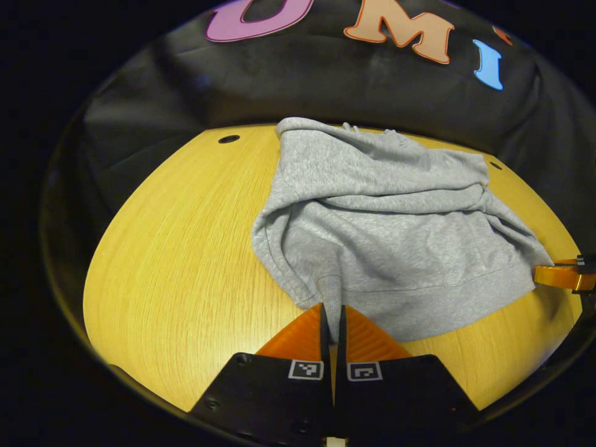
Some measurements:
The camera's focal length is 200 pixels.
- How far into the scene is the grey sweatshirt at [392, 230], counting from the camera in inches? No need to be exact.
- 8 in
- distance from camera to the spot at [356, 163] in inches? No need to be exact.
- 10 in
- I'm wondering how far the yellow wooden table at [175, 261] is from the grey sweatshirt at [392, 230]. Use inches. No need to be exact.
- 9 in
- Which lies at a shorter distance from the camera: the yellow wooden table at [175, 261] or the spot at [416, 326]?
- The spot at [416, 326]
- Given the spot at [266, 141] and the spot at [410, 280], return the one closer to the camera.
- The spot at [410, 280]
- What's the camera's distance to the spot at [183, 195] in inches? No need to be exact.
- 11 in
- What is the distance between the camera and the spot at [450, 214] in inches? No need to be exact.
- 8 in
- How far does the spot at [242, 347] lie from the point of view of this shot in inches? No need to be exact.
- 5 in
